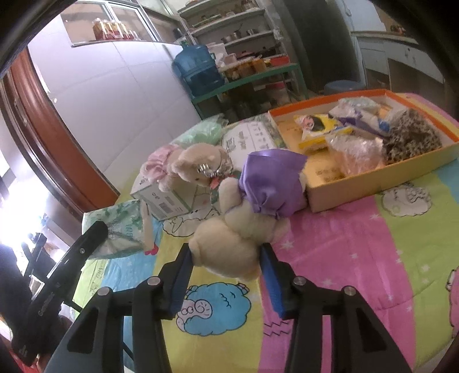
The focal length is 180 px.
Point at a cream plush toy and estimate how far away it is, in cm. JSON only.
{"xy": [257, 203], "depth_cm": 10.8}
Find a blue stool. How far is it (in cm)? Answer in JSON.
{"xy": [338, 86], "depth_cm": 74.9}
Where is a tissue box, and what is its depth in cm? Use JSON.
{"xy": [168, 205], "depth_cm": 22.9}
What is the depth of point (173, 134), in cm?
82.1
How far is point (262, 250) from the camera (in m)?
0.111
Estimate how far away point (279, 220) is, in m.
0.116
